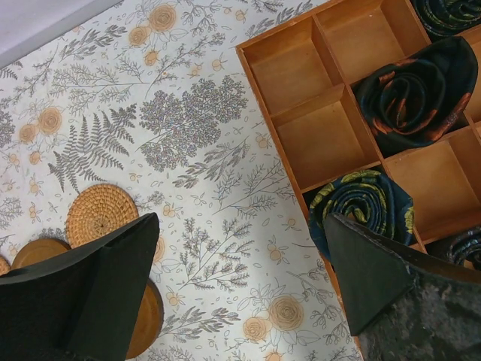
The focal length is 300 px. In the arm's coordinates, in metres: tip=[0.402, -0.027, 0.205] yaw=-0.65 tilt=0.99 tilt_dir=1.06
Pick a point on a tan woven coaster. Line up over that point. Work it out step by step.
Tan woven coaster: at (102, 208)
Where the gripper would land: (279, 217)
Error right in the picture ≈ -0.228 m
Error up in the picture ≈ 0.011 m
Picture right, in the arm's axes = (cos(yaw), sin(yaw)) = (cos(-0.65), sin(-0.65)) = (0.796, -0.605)
Picture up, in the arm's axes = (-sin(yaw), cos(yaw)) = (0.605, 0.796)
Move = error right · picture right + error up · picture up = -0.228 · (0.796, -0.605) + 0.011 · (0.605, 0.796) = (-0.175, 0.147) m
Goal = tip + move = (0.402, -0.027) + (-0.175, 0.147) = (0.227, 0.120) m
Length of the move = √((-0.175)² + 0.147²) = 0.229 m
Lined up already (within 0.02 m)? 0.229 ≥ 0.02, so no
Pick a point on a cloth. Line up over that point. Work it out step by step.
Cloth: at (411, 101)
Where the gripper would land: (279, 217)
Error right in the picture ≈ 0.133 m
Error up in the picture ≈ 0.110 m
Picture right, in the arm's axes = (cos(yaw), sin(yaw)) = (cos(-0.65), sin(-0.65)) = (0.796, -0.605)
Picture up, in the arm's axes = (-sin(yaw), cos(yaw)) = (0.605, 0.796)
Move = error right · picture right + error up · picture up = 0.133 · (0.796, -0.605) + 0.110 · (0.605, 0.796) = (0.172, 0.007) m
Goal = tip + move = (0.402, -0.027) + (0.172, 0.007) = (0.574, -0.020) m
Length of the move = √(0.172² + 0.007²) = 0.172 m
Lined up already (within 0.02 m)? 0.172 ≥ 0.02, so no
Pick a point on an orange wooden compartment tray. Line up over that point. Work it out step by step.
Orange wooden compartment tray: at (303, 65)
Where the gripper would land: (279, 217)
Error right in the picture ≈ 0.033 m
Error up in the picture ≈ 0.177 m
Picture right, in the arm's axes = (cos(yaw), sin(yaw)) = (cos(-0.65), sin(-0.65)) = (0.796, -0.605)
Picture up, in the arm's axes = (-sin(yaw), cos(yaw)) = (0.605, 0.796)
Move = error right · picture right + error up · picture up = 0.033 · (0.796, -0.605) + 0.177 · (0.605, 0.796) = (0.133, 0.121) m
Goal = tip + move = (0.402, -0.027) + (0.133, 0.121) = (0.535, 0.094) m
Length of the move = √(0.133² + 0.121²) = 0.180 m
Lined up already (within 0.02 m)? 0.180 ≥ 0.02, so no
